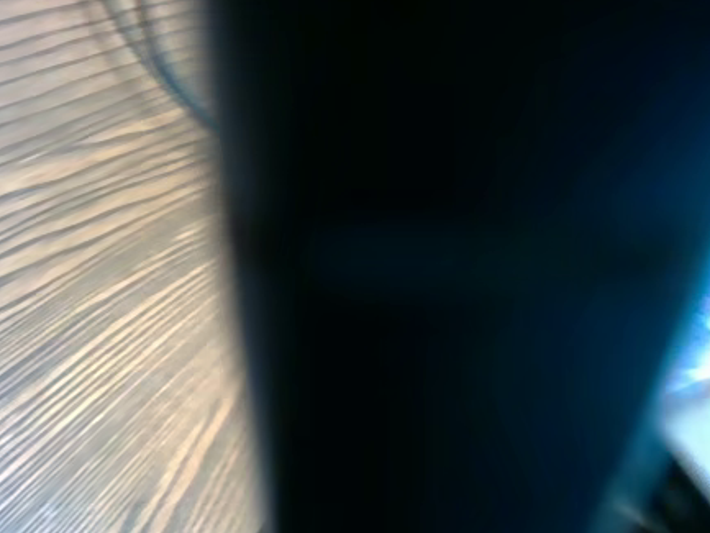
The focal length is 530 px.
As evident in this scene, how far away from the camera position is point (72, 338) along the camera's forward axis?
9.57 inches

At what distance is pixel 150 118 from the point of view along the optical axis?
12.23 inches

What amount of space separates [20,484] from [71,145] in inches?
6.13

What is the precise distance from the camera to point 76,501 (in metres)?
0.230

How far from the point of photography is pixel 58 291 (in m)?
0.241

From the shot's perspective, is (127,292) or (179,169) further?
(179,169)

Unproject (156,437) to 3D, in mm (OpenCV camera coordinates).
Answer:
(-104, 89, 275)

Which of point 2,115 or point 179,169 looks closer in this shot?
point 2,115

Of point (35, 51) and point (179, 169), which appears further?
point (179, 169)

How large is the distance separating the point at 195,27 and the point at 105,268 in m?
0.192

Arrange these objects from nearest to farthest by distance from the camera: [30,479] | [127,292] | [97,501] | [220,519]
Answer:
[30,479] → [97,501] → [127,292] → [220,519]

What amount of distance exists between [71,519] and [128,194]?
0.526 ft

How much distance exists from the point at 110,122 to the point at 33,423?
157 mm

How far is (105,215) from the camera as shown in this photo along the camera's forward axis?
0.888ft

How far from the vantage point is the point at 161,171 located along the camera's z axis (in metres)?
0.311

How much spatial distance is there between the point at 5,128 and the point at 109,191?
0.055 metres

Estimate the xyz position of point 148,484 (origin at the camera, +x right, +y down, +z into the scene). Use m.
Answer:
(-0.105, 0.110, 0.266)

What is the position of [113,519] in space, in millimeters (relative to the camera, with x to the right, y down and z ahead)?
(-113, 118, 245)

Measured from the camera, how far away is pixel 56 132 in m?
0.254

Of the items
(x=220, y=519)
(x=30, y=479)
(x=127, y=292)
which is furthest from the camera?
(x=220, y=519)

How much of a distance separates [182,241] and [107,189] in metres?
0.055

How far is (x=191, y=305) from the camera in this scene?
0.314 metres

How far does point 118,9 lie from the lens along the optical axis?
303 mm
